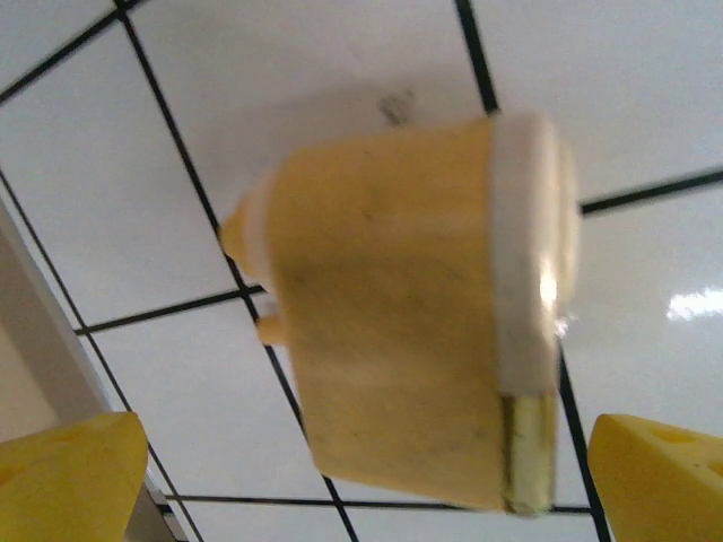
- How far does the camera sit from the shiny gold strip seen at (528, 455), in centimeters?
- 9.0 centimeters
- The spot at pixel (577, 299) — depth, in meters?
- 0.122 meters
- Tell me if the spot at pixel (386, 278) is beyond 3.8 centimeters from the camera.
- yes
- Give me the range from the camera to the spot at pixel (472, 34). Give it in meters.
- 0.109 meters
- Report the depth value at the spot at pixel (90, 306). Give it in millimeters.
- 202 millimeters
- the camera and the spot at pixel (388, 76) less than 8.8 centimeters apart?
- no
